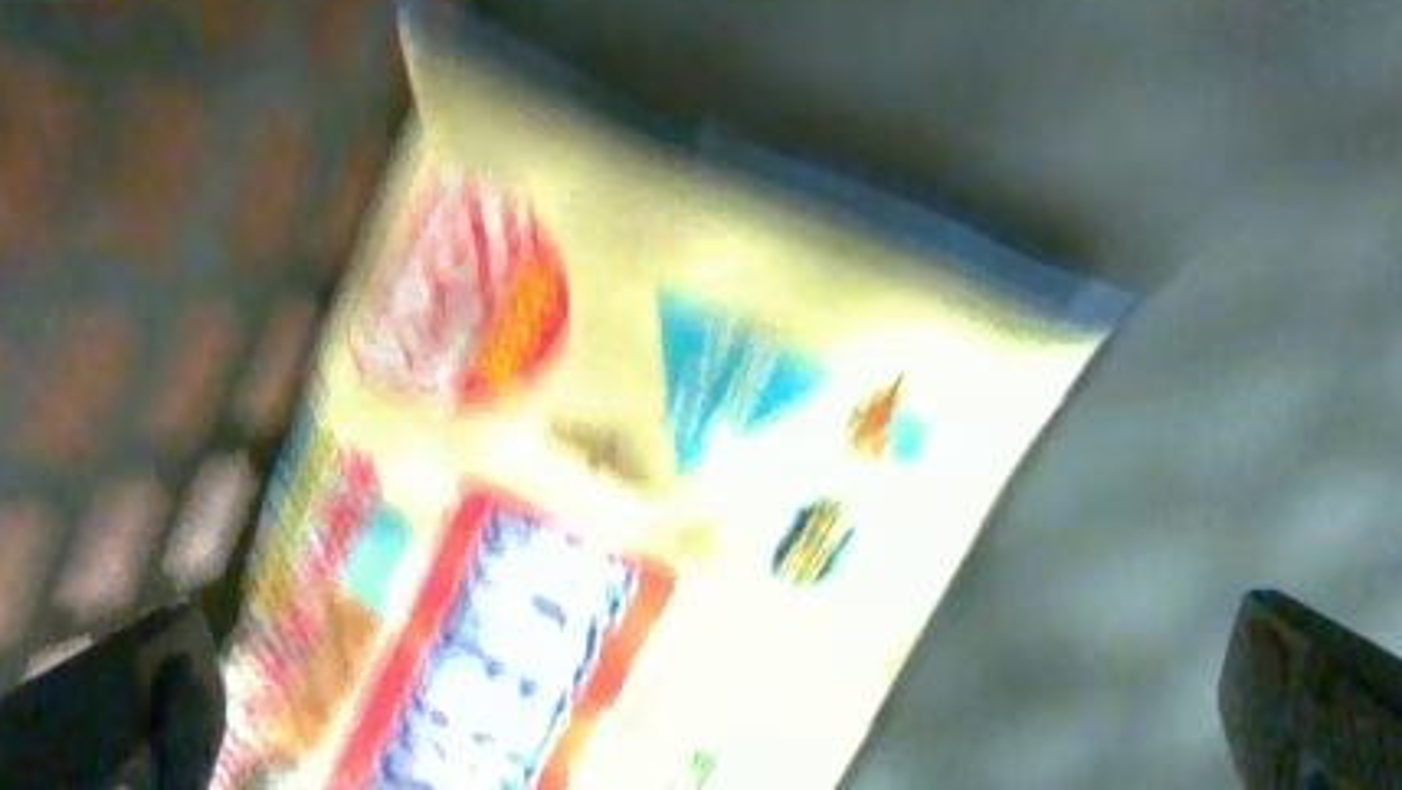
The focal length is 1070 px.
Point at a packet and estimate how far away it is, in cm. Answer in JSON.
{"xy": [696, 375], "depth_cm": 19.5}
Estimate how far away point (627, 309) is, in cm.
19.7
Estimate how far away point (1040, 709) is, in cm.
20.5
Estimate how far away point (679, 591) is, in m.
0.198
